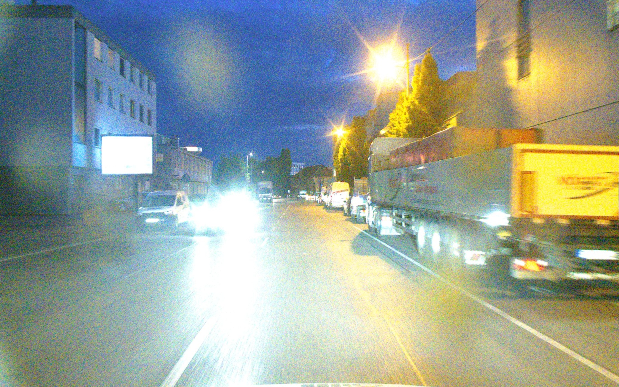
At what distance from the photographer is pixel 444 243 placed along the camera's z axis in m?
10.9

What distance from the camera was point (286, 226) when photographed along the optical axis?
23.5m

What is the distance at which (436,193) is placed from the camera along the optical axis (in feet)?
36.9

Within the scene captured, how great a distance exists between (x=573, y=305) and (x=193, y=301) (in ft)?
17.6

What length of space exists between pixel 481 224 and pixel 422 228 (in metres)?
3.32

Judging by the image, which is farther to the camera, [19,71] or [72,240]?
[19,71]

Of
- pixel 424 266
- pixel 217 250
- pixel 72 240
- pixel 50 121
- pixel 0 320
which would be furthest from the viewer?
pixel 50 121

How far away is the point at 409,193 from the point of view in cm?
1391

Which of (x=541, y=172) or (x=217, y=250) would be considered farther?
(x=217, y=250)

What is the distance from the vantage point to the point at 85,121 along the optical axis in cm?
3667

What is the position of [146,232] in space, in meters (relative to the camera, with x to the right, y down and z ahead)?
(-7.30, 1.74, 22.56)

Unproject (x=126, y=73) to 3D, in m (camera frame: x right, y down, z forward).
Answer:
(-16.30, -9.62, 45.08)

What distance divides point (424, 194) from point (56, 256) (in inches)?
391

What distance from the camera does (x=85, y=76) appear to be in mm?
36707

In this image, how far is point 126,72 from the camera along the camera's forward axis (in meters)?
45.0

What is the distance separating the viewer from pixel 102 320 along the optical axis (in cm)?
636

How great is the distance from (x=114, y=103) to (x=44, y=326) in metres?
39.3

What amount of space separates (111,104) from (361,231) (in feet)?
96.3

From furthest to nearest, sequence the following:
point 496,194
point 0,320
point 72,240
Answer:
point 72,240 → point 496,194 → point 0,320

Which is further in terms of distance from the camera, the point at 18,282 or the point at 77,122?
the point at 77,122

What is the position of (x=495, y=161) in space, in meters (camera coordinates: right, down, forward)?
(2.78, -0.42, 8.00)

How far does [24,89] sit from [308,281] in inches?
1277

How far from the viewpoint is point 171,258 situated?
1240cm
